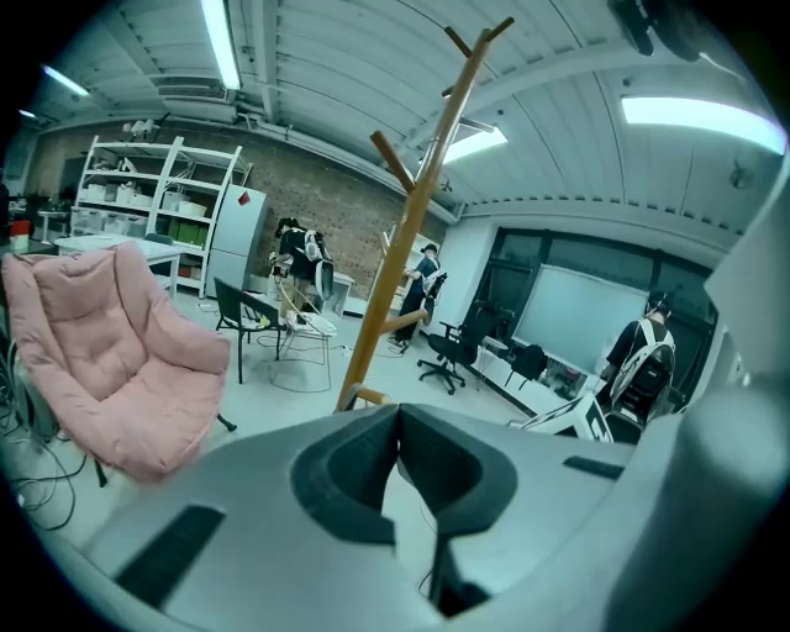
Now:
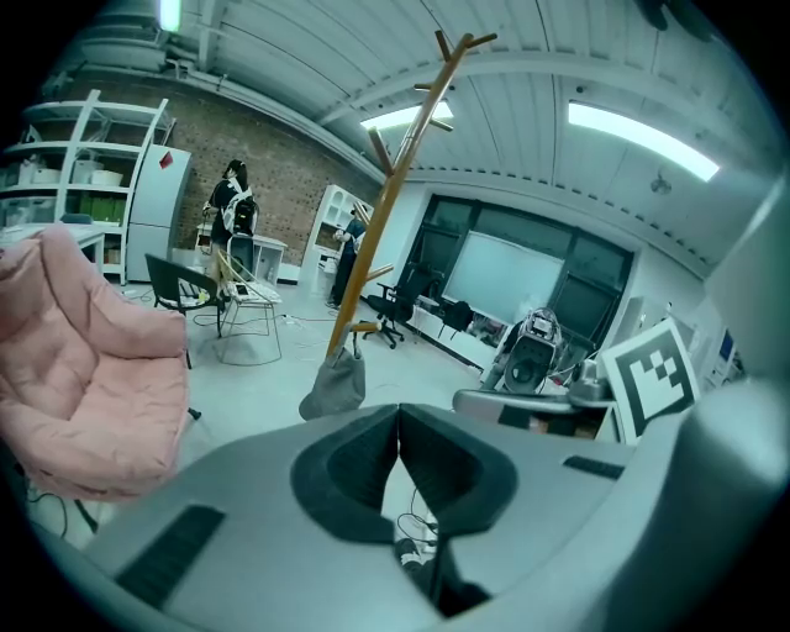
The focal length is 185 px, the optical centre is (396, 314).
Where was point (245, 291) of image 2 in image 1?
[303, 322]
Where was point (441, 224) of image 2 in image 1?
[510, 258]
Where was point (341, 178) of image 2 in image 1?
hidden
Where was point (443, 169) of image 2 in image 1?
[508, 201]
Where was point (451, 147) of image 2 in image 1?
[512, 175]
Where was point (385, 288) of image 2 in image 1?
[448, 327]
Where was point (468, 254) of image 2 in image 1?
[541, 291]
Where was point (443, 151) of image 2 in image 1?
[505, 180]
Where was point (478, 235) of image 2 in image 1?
[551, 268]
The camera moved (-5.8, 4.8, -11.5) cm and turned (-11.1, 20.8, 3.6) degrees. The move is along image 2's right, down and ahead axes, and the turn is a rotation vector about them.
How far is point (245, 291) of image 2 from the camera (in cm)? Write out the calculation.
Match in image 1: (303, 322)
Lens distortion: too large to triangulate
Depth ≈ 104.4 cm
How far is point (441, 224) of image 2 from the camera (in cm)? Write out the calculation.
Match in image 1: (510, 258)
Lens distortion: too large to triangulate
Depth ≈ 316.1 cm
